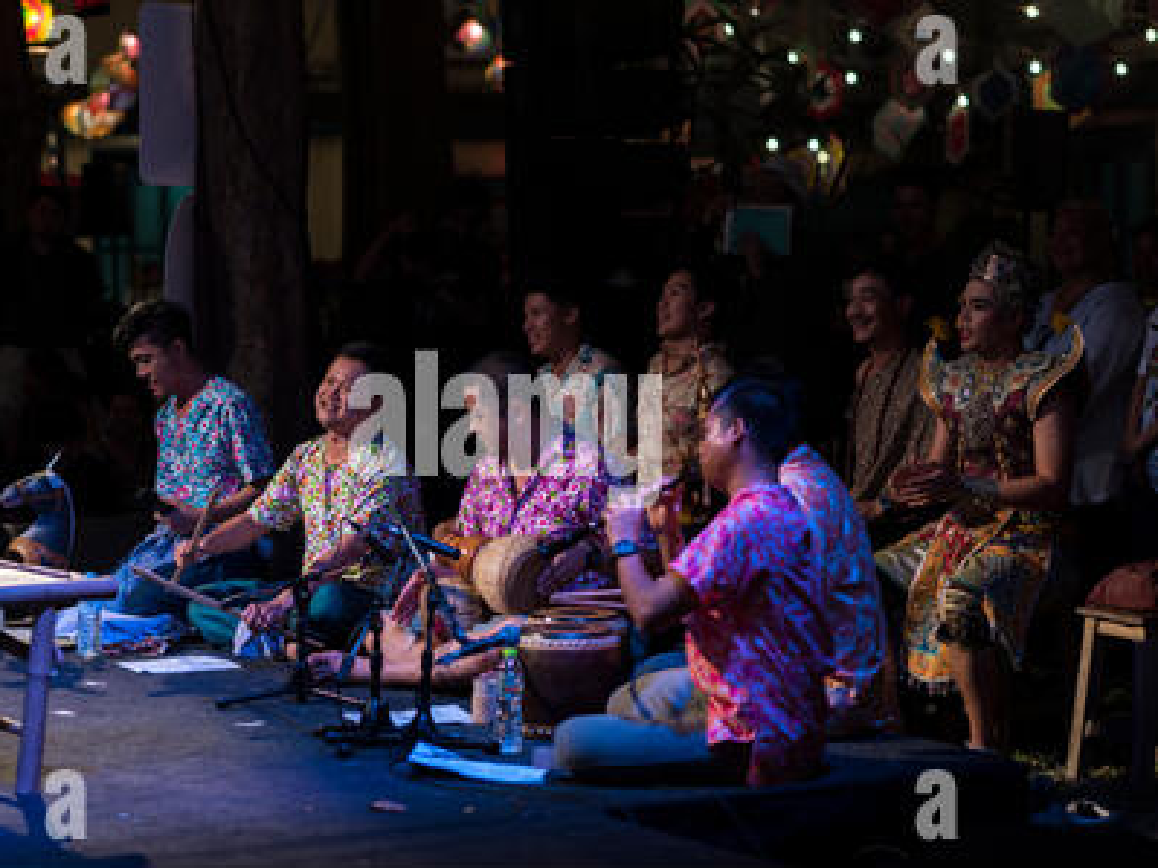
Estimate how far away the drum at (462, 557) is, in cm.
755.1
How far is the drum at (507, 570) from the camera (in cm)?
716.8
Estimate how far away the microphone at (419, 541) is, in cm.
647.7
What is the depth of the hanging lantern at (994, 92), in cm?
1234.4
